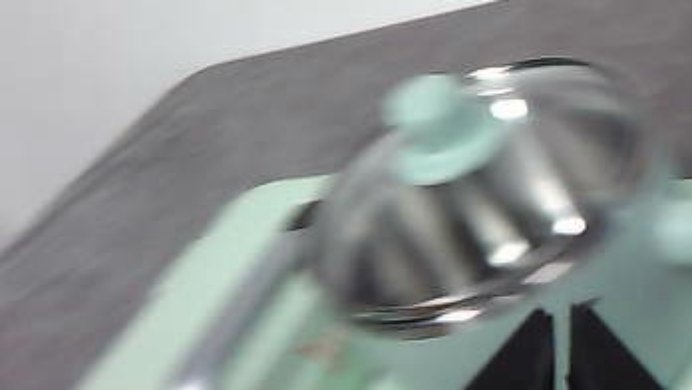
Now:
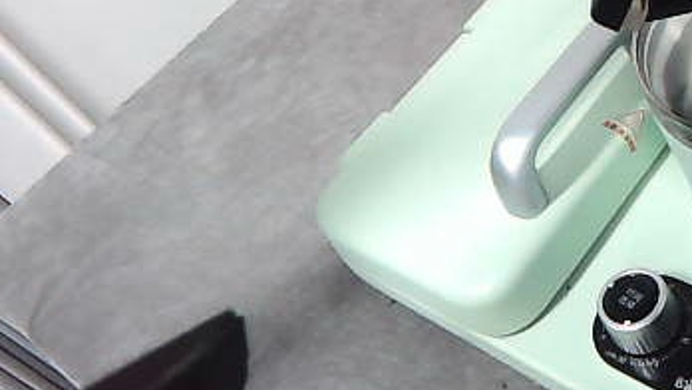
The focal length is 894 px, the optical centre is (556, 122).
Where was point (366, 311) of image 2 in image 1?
out of view
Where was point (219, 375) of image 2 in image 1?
on the gripper
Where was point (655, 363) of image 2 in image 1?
out of view
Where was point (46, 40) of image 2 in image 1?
out of view
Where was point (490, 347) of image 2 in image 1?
out of view
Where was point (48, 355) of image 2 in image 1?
out of view
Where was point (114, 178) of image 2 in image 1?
out of view
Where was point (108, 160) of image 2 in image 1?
out of view
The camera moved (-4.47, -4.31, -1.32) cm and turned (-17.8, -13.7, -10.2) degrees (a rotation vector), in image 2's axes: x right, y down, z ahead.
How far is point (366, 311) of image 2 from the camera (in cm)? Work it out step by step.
Same point in image 1: out of view, so can't triangulate
Estimated depth ~ 56.2 cm
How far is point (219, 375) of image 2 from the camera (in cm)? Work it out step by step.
Same point in image 1: it moves with the camera, so can't triangulate
Estimated depth ~ 11.4 cm
